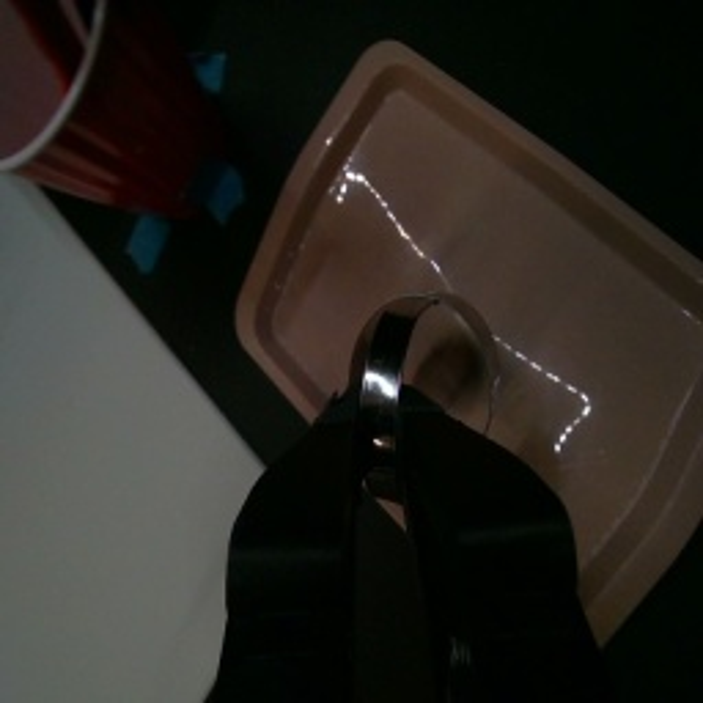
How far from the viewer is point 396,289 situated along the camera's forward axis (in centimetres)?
23.6

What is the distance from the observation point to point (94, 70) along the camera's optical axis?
15.6 cm

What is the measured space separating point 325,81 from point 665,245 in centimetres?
19.2

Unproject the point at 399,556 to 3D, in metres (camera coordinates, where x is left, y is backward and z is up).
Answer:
(-0.026, -0.227, -0.080)

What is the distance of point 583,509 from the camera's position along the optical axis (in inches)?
7.90

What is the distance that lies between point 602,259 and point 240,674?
0.208m

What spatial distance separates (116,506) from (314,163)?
0.209m

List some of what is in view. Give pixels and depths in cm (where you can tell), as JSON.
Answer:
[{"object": "cookie cutter", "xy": [383, 361]}, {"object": "pink plate", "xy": [547, 234], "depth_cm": 21.4}]

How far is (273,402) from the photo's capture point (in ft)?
0.839

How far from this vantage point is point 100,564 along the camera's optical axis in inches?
11.08

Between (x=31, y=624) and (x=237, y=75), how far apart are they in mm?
314

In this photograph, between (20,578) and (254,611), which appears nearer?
(254,611)

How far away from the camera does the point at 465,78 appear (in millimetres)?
233

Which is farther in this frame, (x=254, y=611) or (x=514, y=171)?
(x=514, y=171)

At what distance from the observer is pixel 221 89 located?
0.280 metres

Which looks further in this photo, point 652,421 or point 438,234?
point 438,234

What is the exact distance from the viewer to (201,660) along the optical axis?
0.251 m

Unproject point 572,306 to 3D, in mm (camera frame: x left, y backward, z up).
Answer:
(-108, -208, 17)
